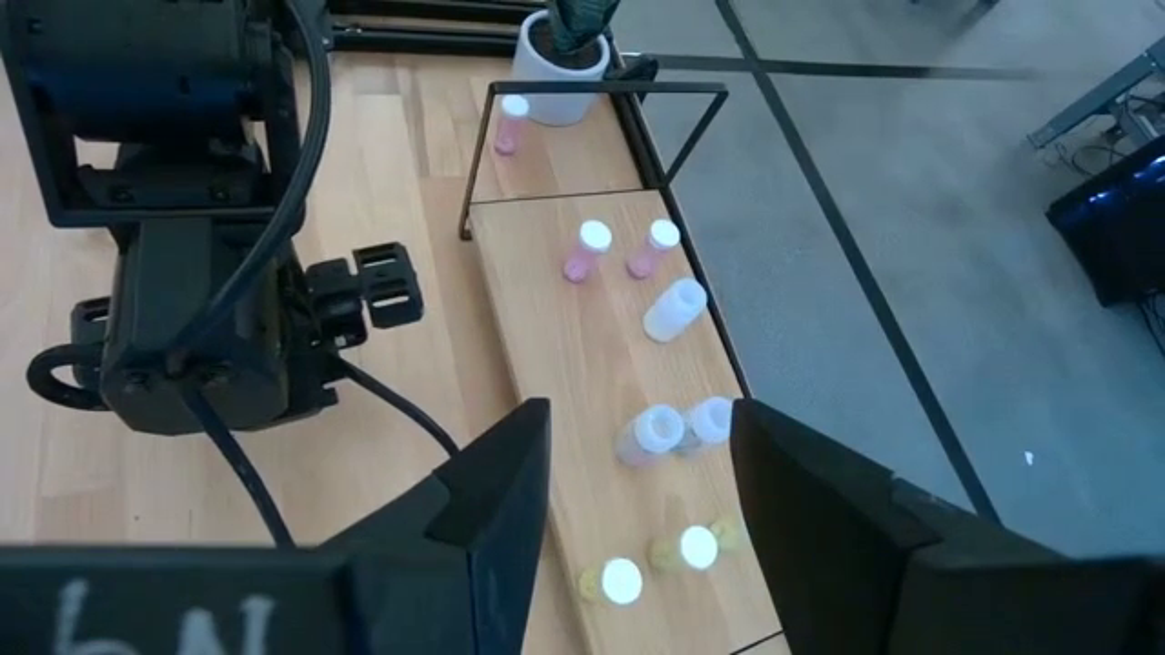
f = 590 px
To get the plant pot at <556, 110> over to the small whitish medicine bottle at <652, 433>, would it have to move closer to the camera or farther from the camera?
=> closer
Should the small whitish medicine bottle at <652, 433> go down or up in the frame in order to reach the plant pot at <556, 110>?
=> up
